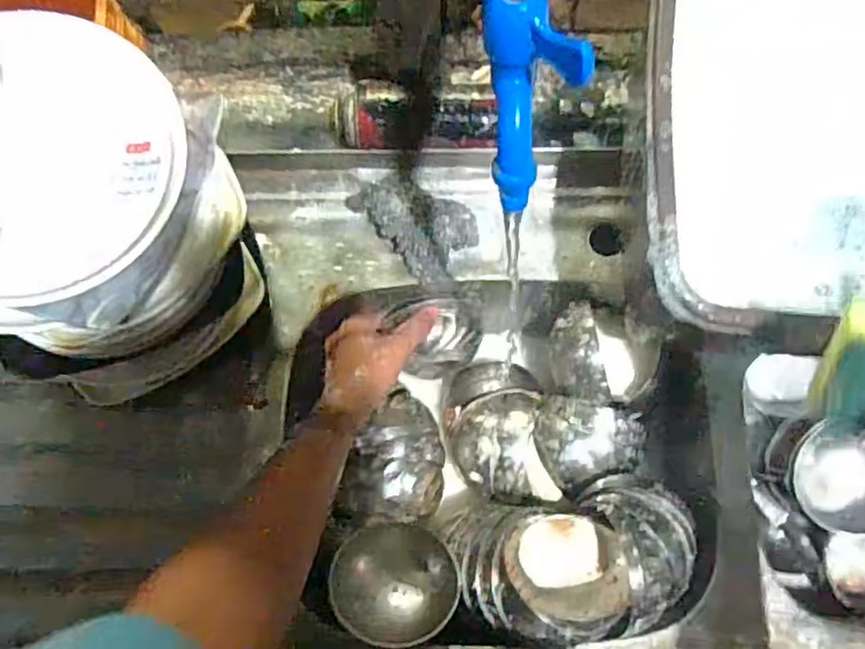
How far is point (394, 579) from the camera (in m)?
0.553
